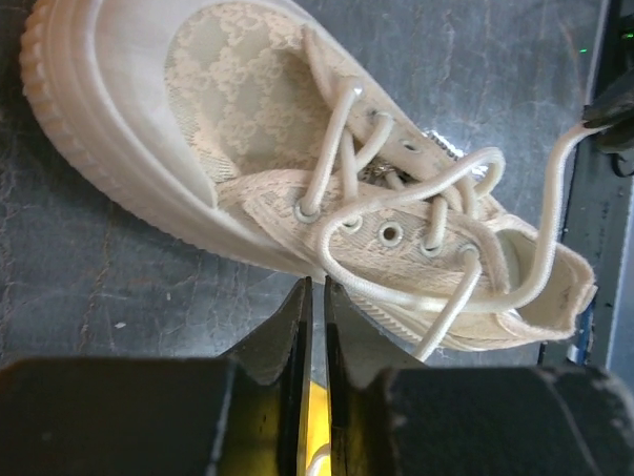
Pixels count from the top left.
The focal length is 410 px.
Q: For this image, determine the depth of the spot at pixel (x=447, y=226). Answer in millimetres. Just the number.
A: 147
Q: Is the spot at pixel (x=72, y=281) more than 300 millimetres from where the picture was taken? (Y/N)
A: N
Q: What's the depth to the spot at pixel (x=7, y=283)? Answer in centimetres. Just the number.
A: 13.8
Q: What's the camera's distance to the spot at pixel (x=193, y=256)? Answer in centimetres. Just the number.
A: 17.3
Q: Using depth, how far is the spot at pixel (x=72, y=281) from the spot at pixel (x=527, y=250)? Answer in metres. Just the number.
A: 0.179
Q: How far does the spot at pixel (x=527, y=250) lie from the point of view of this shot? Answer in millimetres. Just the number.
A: 173
